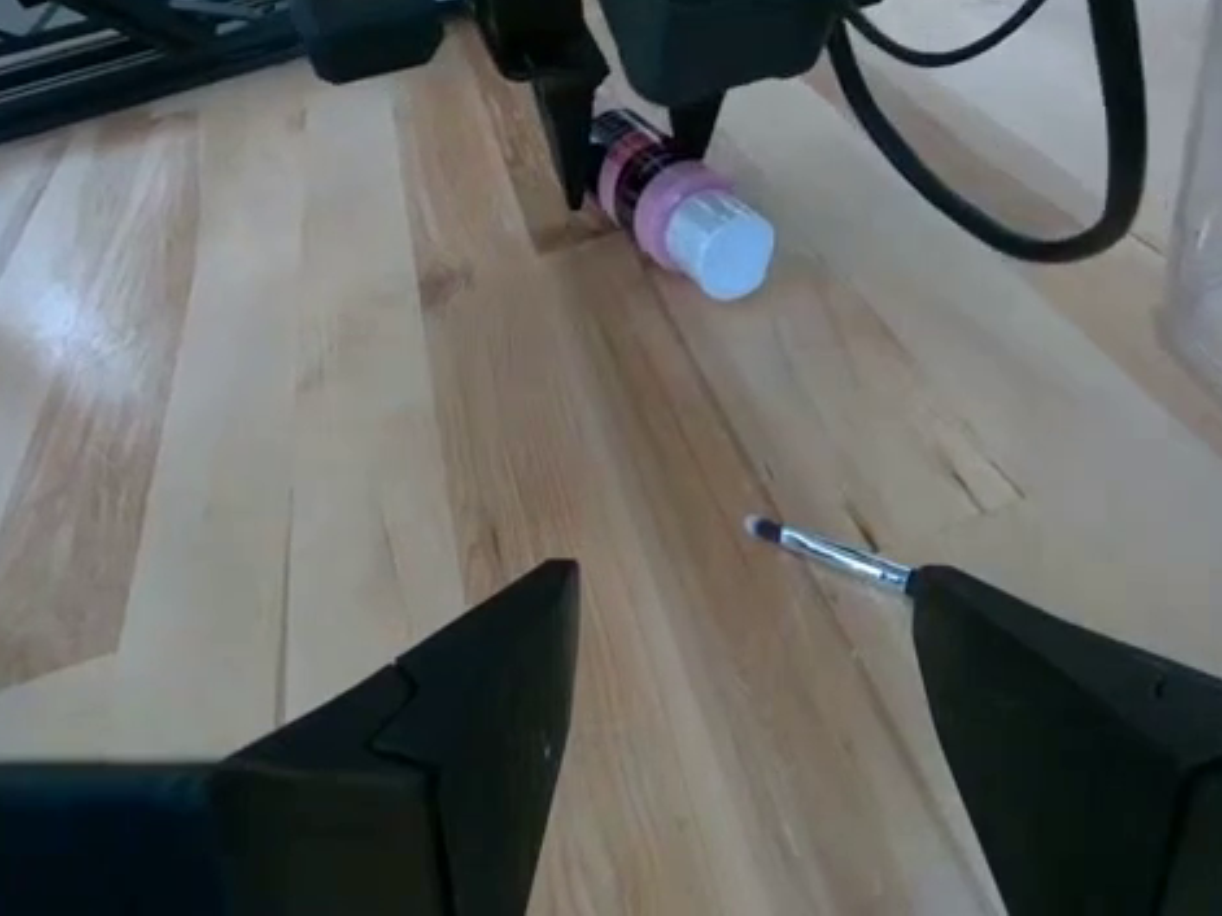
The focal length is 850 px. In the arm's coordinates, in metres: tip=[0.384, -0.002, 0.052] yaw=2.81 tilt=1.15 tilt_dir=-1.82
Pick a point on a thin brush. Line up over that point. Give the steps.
Thin brush: at (862, 564)
Spot straight below the gripper: (794, 803)
Error right in the image ≈ 0.021 m
Error up in the image ≈ 0.050 m
Image right, in the arm's axes = (cos(yaw), sin(yaw)) = (cos(2.81), sin(2.81)) = (-0.946, 0.326)
Image up, in the arm's axes = (-sin(yaw), cos(yaw)) = (-0.326, -0.946)
Move = error right × image right + error up × image up = 0.021 × (-0.946, 0.326) + 0.050 × (-0.326, -0.946) = (-0.036, -0.040) m
Goal = tip + move = (0.384, -0.002) + (-0.036, -0.040) = (0.348, -0.042) m
Distance to move = √((-0.036)² + (-0.040)²) = 0.054 m
Lined up before the move (within 0.02 m)? 0.054 ≥ 0.02, so no
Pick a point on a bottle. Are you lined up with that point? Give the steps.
Bottle: at (665, 198)
Spot straight below the gripper: (794, 803)
Error right in the image ≈ -0.018 m
Error up in the image ≈ 0.167 m
Image right, in the arm's axes = (cos(yaw), sin(yaw)) = (cos(2.81), sin(2.81)) = (-0.946, 0.326)
Image up, in the arm's axes = (-sin(yaw), cos(yaw)) = (-0.326, -0.946)
Move = error right × image right + error up × image up = -0.018 × (-0.946, 0.326) + 0.167 × (-0.326, -0.946) = (-0.037, -0.164) m
Goal = tip + move = (0.384, -0.002) + (-0.037, -0.164) = (0.347, -0.166) m
Distance to move = √((-0.037)² + (-0.164)²) = 0.168 m
Lined up (within 0.02 m)? 0.168 ≥ 0.02, so no
